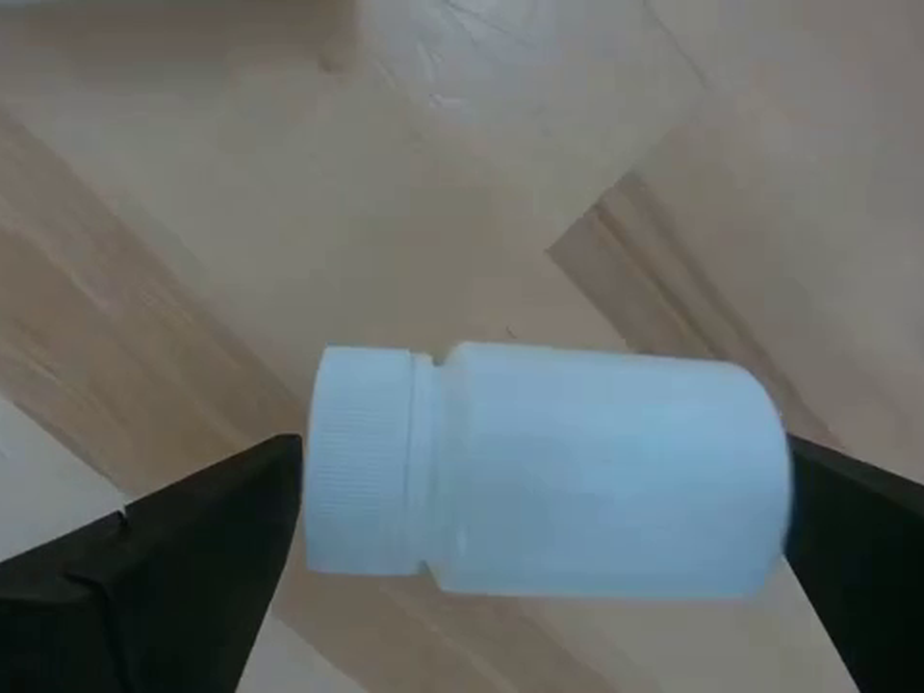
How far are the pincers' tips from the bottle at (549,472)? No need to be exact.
2 cm
